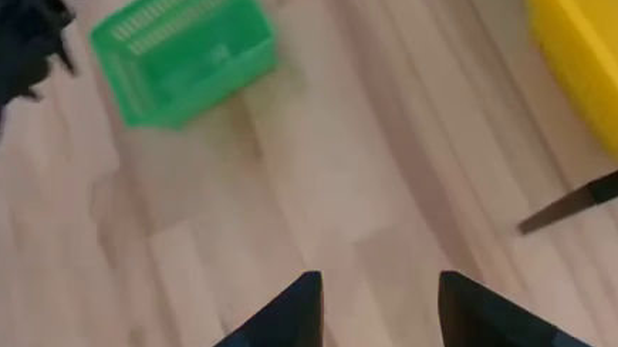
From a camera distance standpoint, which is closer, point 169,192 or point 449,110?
point 449,110

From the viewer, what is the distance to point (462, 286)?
0.09 m

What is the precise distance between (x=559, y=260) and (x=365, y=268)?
0.16 metres

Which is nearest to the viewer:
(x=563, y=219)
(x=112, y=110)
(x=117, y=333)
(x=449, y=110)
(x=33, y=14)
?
(x=33, y=14)

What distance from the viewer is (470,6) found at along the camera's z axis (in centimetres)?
42.4

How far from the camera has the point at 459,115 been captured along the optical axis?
0.41 metres

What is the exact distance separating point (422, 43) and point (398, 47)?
0.073ft

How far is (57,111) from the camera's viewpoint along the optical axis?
1.690 ft

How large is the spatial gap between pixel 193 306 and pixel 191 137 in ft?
0.54

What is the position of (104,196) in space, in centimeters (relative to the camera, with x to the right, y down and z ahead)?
(-20.5, 2.5, 47.8)

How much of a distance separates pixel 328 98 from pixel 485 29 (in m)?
0.15

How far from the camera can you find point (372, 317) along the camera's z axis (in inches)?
15.20

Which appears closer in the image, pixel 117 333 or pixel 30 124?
pixel 117 333

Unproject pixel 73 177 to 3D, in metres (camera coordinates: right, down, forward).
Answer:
(-0.242, 0.005, 0.492)

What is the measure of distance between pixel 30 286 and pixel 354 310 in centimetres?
33.3

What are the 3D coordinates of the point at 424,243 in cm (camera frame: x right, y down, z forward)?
(10.0, 6.1, 38.9)

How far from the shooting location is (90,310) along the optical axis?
0.46 metres

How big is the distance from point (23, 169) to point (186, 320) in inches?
9.82

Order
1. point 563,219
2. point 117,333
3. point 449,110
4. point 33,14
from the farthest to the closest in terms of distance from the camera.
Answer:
point 117,333, point 449,110, point 563,219, point 33,14

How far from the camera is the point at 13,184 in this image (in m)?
0.51

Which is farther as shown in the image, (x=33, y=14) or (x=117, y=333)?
(x=117, y=333)

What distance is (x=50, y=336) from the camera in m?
0.46

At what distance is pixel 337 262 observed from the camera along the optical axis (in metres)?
0.40
